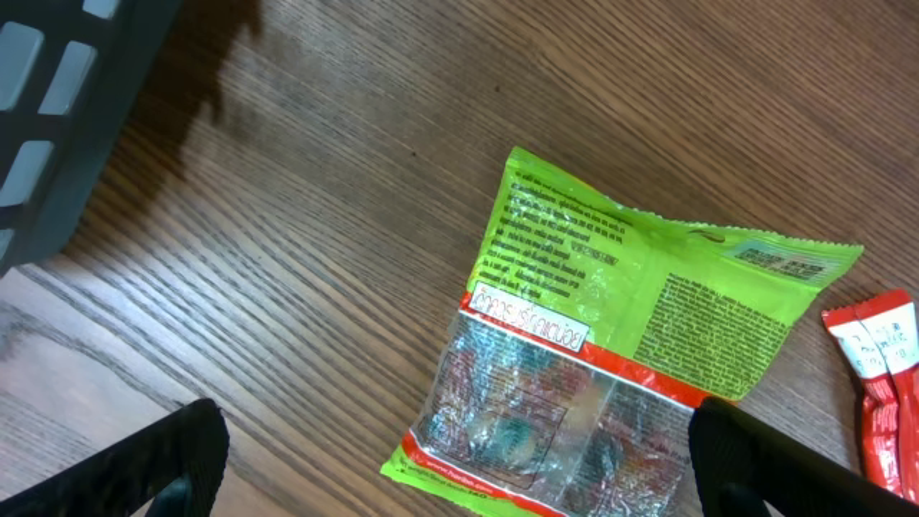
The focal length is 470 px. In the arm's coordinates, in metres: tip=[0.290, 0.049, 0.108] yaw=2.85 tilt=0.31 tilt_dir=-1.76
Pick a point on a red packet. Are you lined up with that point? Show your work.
Red packet: at (885, 313)
Spot straight below the gripper: (467, 303)
Gap right in the image ≈ 0.184 m
Gap up in the image ≈ -0.003 m
Image right, in the arm's axes = (cos(yaw), sin(yaw)) = (cos(2.85), sin(2.85)) = (-0.958, 0.287)
Image up, in the arm's axes = (-sin(yaw), cos(yaw)) = (-0.287, -0.958)
Move = gap right × image right + gap up × image up = 0.184 × (-0.958, 0.287) + (-0.003) × (-0.287, -0.958) = (-0.175, 0.056) m
Goal = tip + move = (0.290, 0.049) + (-0.175, 0.056) = (0.115, 0.105) m
Distance to move = √((-0.175)² + 0.056²) = 0.184 m
Lined up (within 0.02 m)? 0.184 ≥ 0.02, so no
